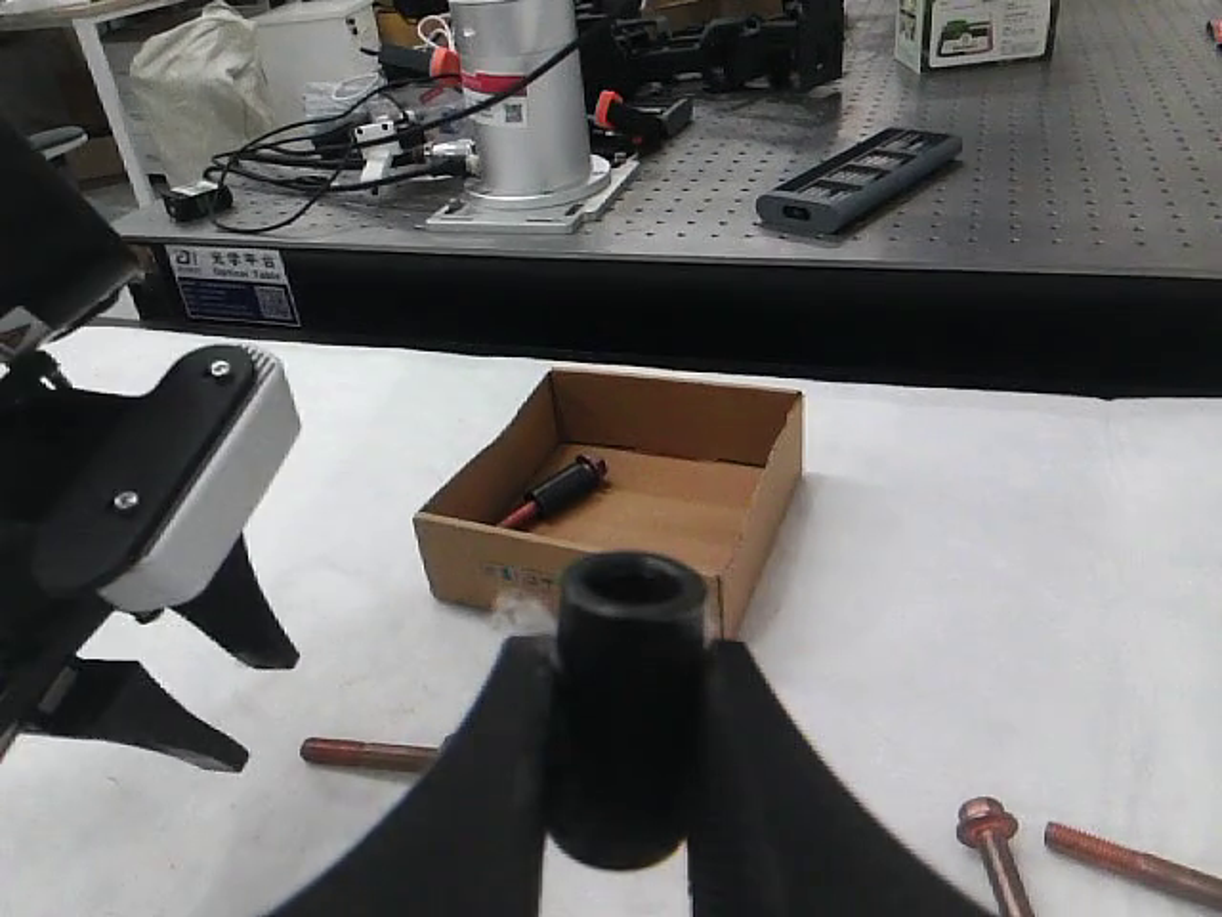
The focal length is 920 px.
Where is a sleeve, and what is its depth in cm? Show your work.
Position in the image: (629, 767)
Endpoints: (617, 870), (637, 552)
Apparent span = √((637 - 617)² + (870 - 552)²) = 319 px
Physical span ≈ 3.6 cm
Depth = focal length · physical span / apparent span = 920 · 3.6 / 319 = 10.4 cm
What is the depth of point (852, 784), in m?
0.34
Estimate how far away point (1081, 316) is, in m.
0.57
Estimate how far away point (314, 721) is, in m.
0.40
